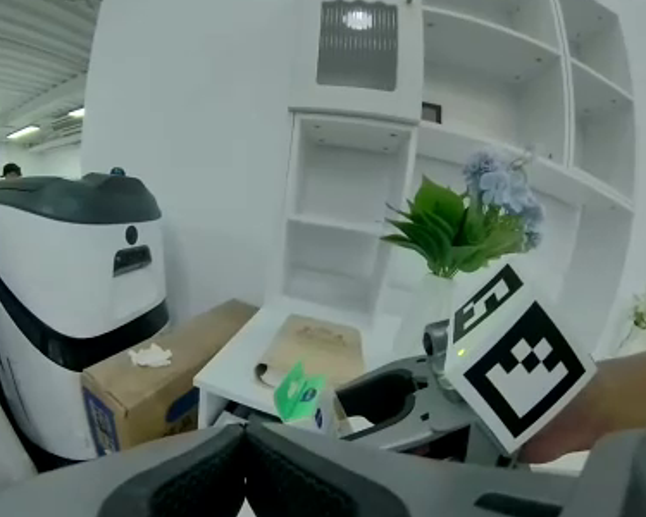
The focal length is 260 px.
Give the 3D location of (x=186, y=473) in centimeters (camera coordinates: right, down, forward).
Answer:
(-3.5, 6.2, 5.2)

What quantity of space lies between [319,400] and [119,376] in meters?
0.42

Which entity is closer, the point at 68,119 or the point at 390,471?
the point at 390,471

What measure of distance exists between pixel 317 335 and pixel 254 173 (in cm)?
64.0

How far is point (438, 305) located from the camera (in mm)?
362

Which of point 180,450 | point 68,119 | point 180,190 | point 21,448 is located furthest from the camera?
point 68,119

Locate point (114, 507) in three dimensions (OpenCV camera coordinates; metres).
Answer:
(-0.044, 0.058, 0.030)

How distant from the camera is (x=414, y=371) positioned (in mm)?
201

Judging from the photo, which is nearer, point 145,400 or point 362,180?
point 145,400

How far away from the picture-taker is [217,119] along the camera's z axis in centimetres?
86.4

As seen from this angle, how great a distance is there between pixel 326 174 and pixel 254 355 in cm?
62.7

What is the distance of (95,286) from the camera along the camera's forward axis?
0.45m

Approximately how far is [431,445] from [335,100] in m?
0.65

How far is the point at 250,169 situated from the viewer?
883 millimetres

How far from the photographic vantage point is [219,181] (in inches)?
35.24

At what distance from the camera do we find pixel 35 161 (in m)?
2.88

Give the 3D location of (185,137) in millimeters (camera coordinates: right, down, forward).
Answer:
(-493, -491, 880)

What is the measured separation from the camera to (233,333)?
658 mm

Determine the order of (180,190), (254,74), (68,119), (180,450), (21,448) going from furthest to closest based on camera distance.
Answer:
1. (68,119)
2. (180,190)
3. (254,74)
4. (21,448)
5. (180,450)

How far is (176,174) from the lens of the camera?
2.962ft

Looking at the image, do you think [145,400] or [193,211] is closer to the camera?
[145,400]

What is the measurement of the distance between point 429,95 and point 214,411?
1.05 m

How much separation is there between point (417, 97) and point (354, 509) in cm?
70.9
